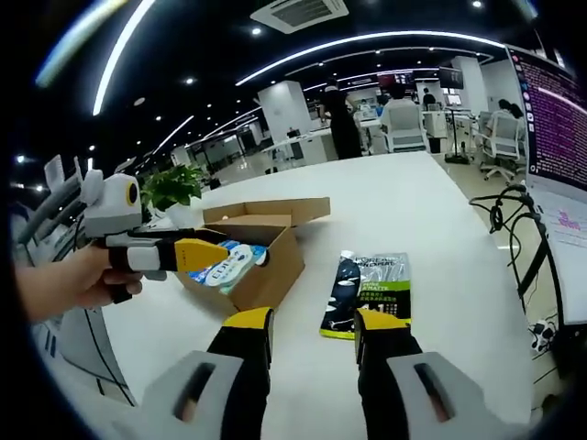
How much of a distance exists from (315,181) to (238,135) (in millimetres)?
5311

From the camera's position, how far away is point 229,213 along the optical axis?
1.779 ft

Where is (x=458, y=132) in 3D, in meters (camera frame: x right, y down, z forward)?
(3.315, -2.048, 2.968)

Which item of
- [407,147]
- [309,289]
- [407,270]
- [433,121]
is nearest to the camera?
[407,270]

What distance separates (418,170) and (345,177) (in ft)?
0.929

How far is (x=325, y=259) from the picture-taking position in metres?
0.357

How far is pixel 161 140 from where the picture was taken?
4090 millimetres

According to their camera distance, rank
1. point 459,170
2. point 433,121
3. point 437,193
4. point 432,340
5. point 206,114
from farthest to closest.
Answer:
point 206,114 > point 433,121 > point 459,170 > point 437,193 > point 432,340

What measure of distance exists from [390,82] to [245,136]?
426.0 cm

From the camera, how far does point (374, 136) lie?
2.637 meters

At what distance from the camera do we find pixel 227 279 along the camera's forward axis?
286 mm

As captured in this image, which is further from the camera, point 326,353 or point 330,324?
point 330,324

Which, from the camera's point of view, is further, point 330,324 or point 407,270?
point 407,270

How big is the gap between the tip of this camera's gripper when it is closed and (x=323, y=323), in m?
0.137

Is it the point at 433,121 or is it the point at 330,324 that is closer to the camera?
the point at 330,324

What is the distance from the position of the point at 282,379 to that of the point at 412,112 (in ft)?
7.901

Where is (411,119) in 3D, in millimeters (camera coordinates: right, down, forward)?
(1165, -1195, 1739)

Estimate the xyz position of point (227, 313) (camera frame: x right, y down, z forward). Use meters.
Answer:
(-0.135, 0.148, 0.277)

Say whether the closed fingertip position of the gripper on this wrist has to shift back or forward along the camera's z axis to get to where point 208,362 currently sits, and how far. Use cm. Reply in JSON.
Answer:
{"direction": "back", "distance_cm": 7.7}

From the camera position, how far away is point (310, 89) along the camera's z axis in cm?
508.2

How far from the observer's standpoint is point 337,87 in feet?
7.293

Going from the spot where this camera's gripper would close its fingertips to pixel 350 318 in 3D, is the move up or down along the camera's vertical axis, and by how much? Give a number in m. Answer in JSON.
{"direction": "down", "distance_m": 0.070}

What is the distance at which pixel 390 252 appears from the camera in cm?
31.9

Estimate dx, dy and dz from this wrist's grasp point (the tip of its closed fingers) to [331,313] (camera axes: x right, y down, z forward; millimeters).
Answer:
(20, 69, 121)

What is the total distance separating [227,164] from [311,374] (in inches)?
226.86

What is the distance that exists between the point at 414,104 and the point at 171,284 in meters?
2.480

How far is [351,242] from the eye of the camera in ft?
1.238
